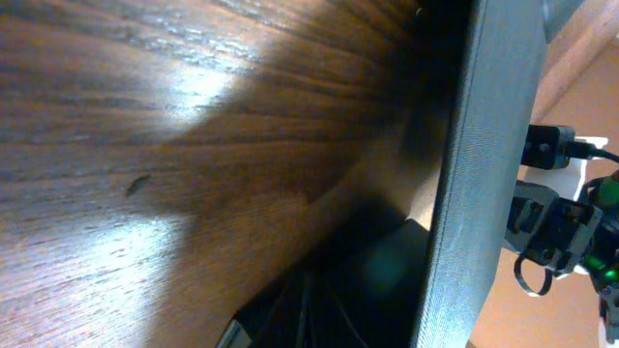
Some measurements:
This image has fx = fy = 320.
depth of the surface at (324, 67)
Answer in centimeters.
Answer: Maybe 7.4 cm.
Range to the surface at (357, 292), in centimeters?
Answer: Close to 16.5 cm.
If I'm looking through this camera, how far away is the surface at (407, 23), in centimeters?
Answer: Around 8.6 cm.
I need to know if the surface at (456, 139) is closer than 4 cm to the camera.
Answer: no
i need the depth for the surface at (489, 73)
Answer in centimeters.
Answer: 8.5 cm or so.
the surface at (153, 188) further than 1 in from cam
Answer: yes
